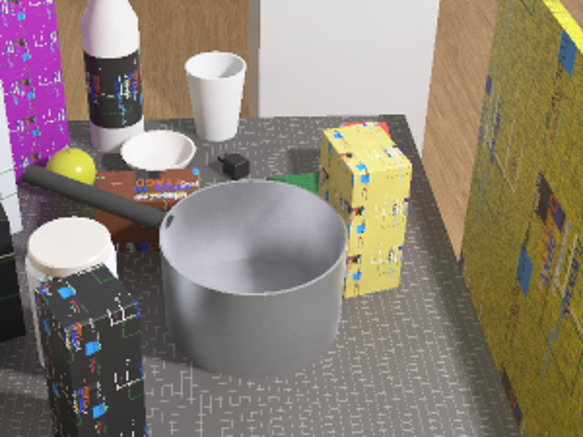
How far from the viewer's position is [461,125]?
2.74 meters

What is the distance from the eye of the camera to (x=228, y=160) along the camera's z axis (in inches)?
51.66

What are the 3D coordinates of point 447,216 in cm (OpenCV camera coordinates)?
(38.0, -0.6, 239.2)

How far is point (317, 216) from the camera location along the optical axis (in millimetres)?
1106

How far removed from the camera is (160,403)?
996mm

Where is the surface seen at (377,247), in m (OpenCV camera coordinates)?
(0.097, 0.032, 1.103)

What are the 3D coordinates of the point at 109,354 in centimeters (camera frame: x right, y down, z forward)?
(-15.5, 11.5, 84.1)

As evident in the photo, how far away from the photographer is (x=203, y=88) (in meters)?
1.34

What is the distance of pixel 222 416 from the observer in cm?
98.5

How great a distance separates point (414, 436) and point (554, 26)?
1.717 ft

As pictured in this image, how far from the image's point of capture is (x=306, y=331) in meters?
1.01

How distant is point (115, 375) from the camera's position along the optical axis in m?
0.86

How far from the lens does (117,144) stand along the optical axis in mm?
1355

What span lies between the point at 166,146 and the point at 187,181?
0.20 m
